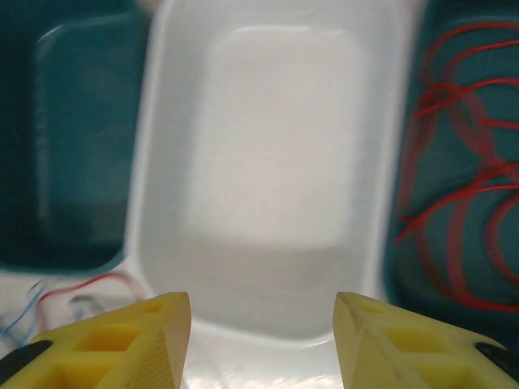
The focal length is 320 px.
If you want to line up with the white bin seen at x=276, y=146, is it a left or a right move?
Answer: right
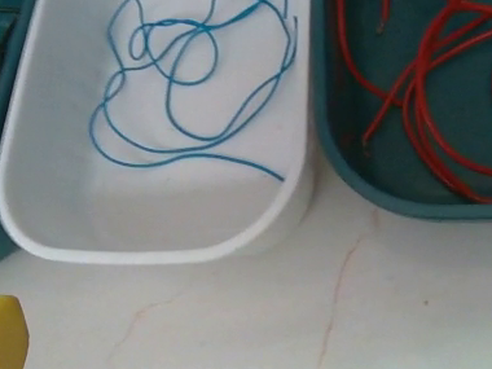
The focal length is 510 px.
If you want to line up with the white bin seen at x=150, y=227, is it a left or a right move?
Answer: left
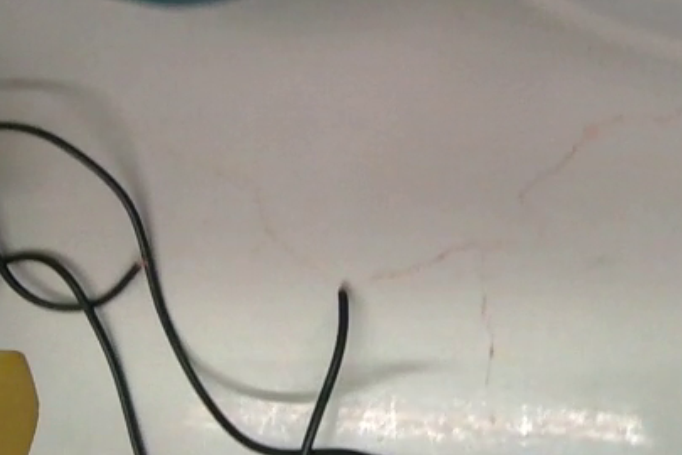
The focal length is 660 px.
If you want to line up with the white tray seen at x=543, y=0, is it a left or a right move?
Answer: right
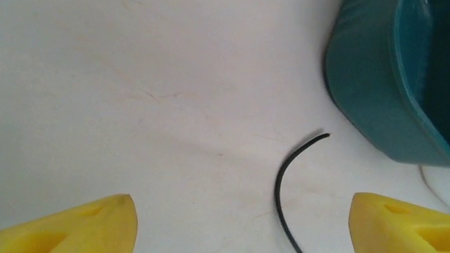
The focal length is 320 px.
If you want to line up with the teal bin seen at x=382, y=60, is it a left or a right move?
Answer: right
